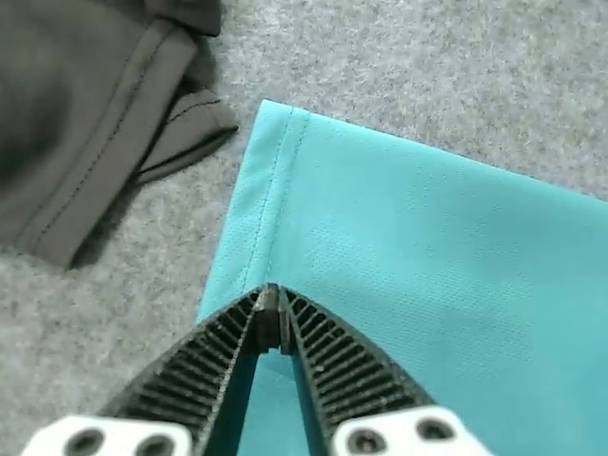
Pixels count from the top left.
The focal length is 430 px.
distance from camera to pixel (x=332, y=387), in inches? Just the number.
3.4
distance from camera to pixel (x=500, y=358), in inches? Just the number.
6.1
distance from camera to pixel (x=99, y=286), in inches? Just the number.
5.7
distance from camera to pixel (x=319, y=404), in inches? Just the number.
3.2
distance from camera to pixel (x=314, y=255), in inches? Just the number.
6.1
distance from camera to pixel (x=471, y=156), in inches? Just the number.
6.8
